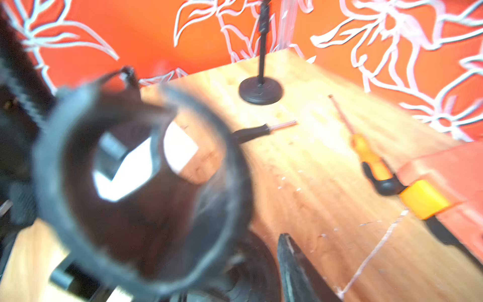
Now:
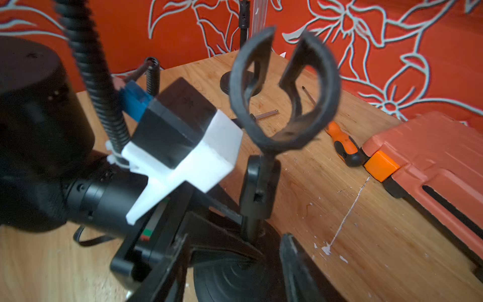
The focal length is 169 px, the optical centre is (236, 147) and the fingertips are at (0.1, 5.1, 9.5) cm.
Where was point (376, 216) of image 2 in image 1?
[411, 265]
